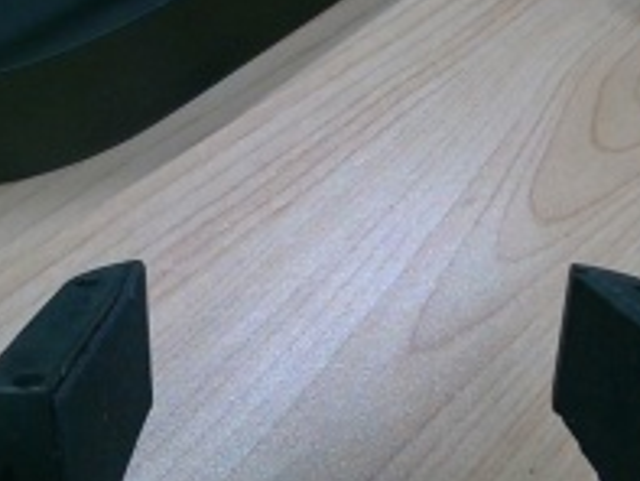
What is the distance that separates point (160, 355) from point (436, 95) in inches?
3.96

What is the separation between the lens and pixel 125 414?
0.088 m

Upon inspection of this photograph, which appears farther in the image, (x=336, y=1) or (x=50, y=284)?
(x=336, y=1)

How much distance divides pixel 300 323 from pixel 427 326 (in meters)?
0.026

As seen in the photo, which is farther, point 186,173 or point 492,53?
point 492,53

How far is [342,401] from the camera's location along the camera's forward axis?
0.441ft

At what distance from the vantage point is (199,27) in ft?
0.591

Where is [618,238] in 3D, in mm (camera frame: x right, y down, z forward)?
(66, 0, 158)

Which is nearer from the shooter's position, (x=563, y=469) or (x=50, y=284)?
(x=563, y=469)

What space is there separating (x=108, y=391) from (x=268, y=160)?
102 mm

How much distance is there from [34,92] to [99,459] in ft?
0.349

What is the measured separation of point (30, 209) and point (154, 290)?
4.1 cm

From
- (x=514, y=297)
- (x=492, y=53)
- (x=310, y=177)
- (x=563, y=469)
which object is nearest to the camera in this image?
(x=563, y=469)

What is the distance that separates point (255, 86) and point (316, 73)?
18mm

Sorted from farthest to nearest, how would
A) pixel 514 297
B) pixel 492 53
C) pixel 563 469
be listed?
pixel 492 53 → pixel 514 297 → pixel 563 469

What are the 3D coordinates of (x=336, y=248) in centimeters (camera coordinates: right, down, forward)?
(0.3, 0.2, 15.8)

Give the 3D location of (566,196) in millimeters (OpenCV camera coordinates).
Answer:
(57, -10, 167)

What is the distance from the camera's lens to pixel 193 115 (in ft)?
0.614

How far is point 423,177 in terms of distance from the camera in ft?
0.563

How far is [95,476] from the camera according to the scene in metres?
0.076

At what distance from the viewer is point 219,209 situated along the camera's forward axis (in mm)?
166

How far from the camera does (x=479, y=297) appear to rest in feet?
0.489

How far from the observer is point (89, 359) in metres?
0.075
